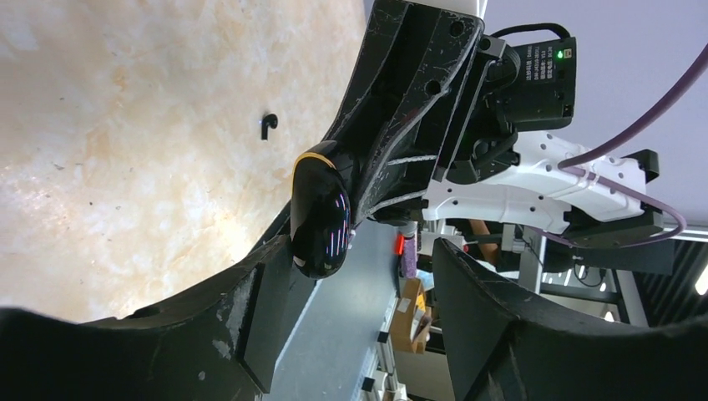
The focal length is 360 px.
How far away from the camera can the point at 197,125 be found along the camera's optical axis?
31.4 cm

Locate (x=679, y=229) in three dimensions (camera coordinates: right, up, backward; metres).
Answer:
(0.352, -0.032, -0.393)

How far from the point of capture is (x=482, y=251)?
1.665 m

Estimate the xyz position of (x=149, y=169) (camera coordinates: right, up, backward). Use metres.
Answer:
(-0.160, 0.024, -0.272)

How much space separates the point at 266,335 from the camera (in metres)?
0.111

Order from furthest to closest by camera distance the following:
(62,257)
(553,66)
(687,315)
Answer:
(687,315) → (553,66) → (62,257)

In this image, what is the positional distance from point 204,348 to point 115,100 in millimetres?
241

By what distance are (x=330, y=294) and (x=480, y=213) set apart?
281 mm

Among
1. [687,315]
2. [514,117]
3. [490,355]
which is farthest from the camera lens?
[687,315]

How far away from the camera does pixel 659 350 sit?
39mm

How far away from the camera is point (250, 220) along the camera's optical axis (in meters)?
0.395

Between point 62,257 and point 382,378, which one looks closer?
point 62,257

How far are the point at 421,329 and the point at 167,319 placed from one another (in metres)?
3.681

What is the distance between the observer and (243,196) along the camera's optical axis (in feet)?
1.251

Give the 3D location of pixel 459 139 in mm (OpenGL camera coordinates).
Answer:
(63, 38, -226)

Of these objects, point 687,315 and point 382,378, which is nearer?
point 382,378

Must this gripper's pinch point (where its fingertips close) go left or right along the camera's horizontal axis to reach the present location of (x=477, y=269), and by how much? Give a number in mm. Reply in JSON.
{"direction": "right", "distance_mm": 34}

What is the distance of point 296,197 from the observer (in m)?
0.152

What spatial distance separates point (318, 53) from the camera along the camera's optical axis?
20.10 inches

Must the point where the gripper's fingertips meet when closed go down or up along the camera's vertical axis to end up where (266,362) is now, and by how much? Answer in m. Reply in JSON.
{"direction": "down", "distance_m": 0.031}

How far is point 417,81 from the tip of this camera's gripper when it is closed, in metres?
0.093

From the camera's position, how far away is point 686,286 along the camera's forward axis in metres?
3.433

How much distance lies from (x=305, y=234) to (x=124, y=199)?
0.585ft

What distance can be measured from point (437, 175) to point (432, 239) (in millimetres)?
1011

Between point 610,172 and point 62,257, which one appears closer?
point 62,257

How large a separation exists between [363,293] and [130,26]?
0.636 m

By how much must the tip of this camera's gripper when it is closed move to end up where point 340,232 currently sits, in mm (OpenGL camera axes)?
(-8, 6, -6)
